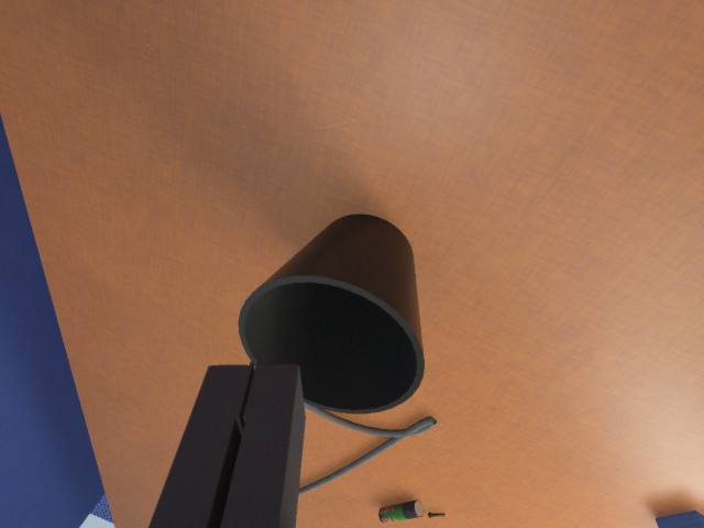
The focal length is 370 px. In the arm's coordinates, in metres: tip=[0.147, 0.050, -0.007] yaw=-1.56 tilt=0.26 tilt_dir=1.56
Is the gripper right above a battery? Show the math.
Battery: at (400, 512)
Where the gripper would land: (327, 265)
Error right in the image ≈ 0.051 m
Error up in the image ≈ -0.323 m
Image right, in the arm's axes = (cos(yaw), sin(yaw)) = (cos(-1.56), sin(-1.56)) = (0.011, -1.000)
Image up, in the arm's axes = (-sin(yaw), cos(yaw)) = (1.000, 0.011)
Move = error right * image right + error up * image up = 0.051 * (0.011, -1.000) + (-0.323) * (1.000, 0.011) = (-0.322, -0.055) m
New position = tip + move = (0.147, 0.050) + (-0.322, -0.055) = (-0.175, -0.005) m
Length of the move = sqrt((-0.322)^2 + (-0.055)^2) = 0.327 m
Lined up (within 0.02 m)? 0.327 >= 0.02, so no
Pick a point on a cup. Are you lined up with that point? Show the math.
Cup: at (342, 322)
Where the gripper would land: (327, 265)
Error right in the image ≈ -0.003 m
Error up in the image ≈ -0.064 m
Image right, in the arm's axes = (cos(yaw), sin(yaw)) = (cos(-1.56), sin(-1.56)) = (0.011, -1.000)
Image up, in the arm's axes = (-sin(yaw), cos(yaw)) = (1.000, 0.011)
Move = error right * image right + error up * image up = -0.003 * (0.011, -1.000) + (-0.064) * (1.000, 0.011) = (-0.064, 0.002) m
New position = tip + move = (0.147, 0.050) + (-0.064, 0.002) = (0.083, 0.052) m
Length of the move = sqrt((-0.064)^2 + 0.002^2) = 0.064 m
Lined up (within 0.02 m)? 0.064 >= 0.02, so no
